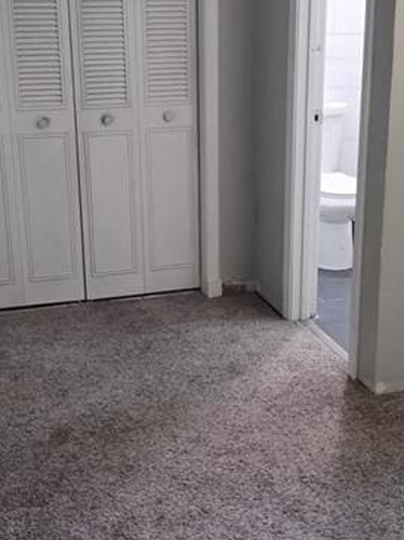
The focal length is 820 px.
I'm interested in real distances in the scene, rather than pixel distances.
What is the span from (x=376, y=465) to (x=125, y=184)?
6.06 ft

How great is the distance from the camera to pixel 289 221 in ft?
11.8

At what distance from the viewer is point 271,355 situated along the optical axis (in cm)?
335

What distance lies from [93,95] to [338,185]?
4.60 feet

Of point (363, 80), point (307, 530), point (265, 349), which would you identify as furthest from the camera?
point (265, 349)

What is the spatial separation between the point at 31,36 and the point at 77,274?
1105mm

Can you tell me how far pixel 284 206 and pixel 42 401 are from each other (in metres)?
1.37

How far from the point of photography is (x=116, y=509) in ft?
7.72

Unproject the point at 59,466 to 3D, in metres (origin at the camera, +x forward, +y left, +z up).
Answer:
(2.57, 0.45, -0.62)

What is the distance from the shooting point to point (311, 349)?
340 centimetres

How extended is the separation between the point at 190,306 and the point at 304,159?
2.98 ft

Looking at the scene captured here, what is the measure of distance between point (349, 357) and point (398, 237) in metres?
0.55

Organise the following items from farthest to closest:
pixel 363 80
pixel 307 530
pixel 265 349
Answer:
pixel 265 349
pixel 363 80
pixel 307 530

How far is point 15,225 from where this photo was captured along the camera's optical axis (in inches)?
146

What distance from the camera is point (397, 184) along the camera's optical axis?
278 cm

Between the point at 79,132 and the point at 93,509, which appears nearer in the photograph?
the point at 93,509

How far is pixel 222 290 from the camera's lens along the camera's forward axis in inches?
159

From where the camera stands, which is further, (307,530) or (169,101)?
(169,101)

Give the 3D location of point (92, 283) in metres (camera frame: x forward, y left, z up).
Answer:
(3.93, 0.53, -0.06)

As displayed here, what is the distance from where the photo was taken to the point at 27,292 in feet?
12.6

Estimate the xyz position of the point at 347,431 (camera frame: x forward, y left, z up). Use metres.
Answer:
(2.77, -0.49, -0.54)

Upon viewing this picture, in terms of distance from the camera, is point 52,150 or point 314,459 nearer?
point 314,459

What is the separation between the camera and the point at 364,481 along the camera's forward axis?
249 cm
